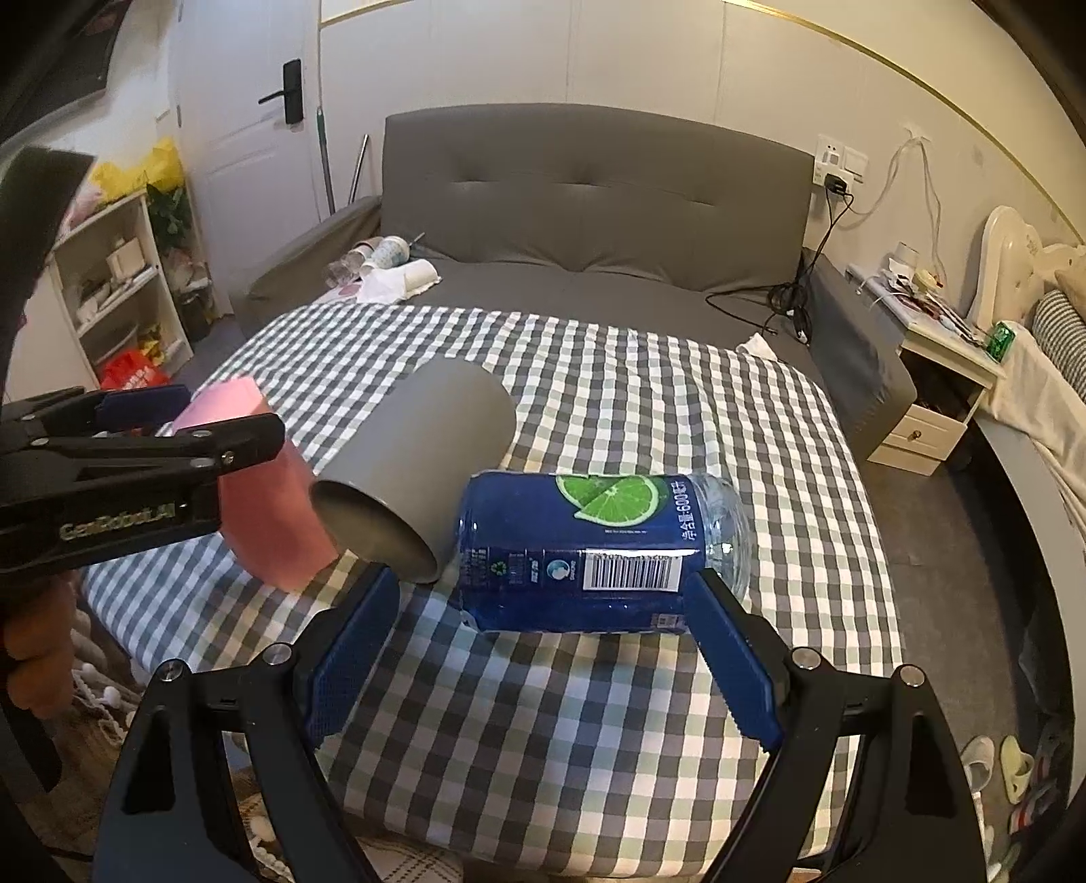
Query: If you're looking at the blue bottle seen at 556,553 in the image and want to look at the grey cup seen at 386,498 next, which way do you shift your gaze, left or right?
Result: left
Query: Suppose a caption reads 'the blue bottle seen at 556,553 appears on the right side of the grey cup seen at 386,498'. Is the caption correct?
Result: yes
